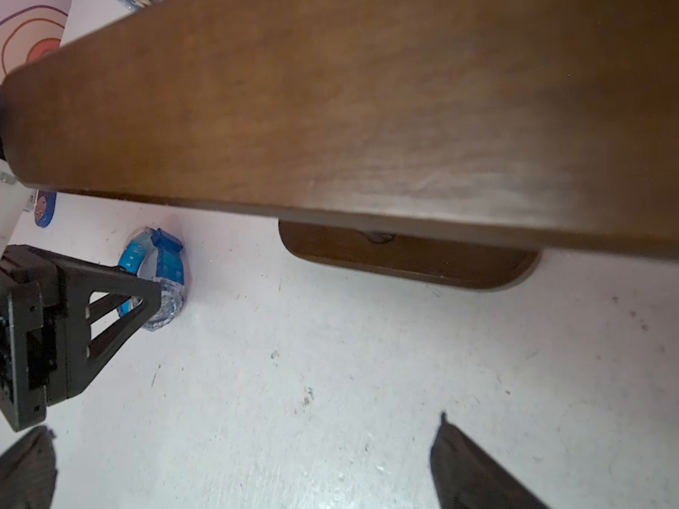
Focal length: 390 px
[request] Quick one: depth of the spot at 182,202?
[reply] 9.2 cm.
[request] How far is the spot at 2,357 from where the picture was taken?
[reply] 15.5 cm.
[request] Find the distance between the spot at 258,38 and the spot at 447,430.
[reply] 17.4 cm.
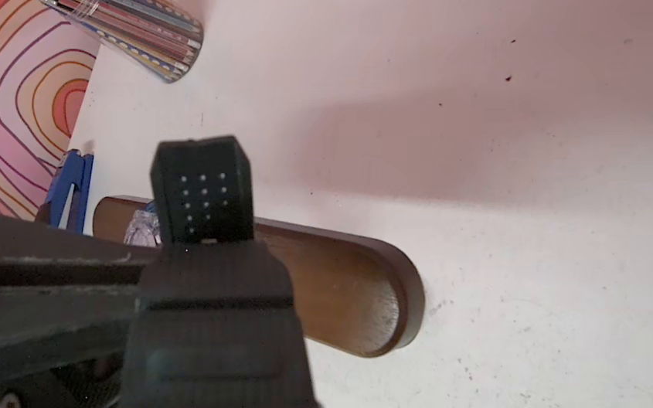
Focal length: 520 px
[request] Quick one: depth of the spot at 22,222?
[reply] 13.5 cm.
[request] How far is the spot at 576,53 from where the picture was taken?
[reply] 37.6 cm.
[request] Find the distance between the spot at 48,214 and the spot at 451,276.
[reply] 50.7 cm.
